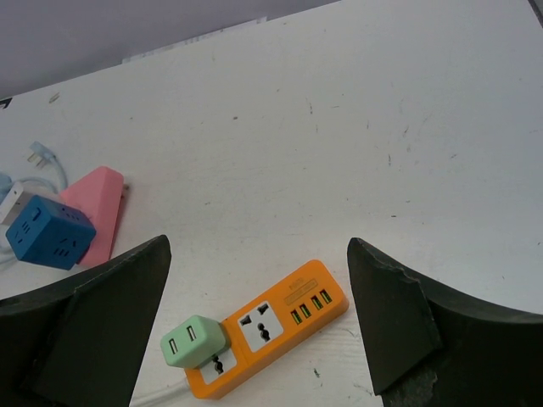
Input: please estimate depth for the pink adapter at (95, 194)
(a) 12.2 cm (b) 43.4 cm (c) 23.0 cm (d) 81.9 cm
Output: b
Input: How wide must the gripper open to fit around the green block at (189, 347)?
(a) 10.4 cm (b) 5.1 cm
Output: b
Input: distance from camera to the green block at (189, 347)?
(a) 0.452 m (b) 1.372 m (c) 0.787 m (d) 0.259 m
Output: d
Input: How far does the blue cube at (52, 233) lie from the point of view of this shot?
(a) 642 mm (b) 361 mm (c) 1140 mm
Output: b
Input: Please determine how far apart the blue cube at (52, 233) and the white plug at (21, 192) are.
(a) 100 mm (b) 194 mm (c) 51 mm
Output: a
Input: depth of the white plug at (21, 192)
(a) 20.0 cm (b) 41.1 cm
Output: b
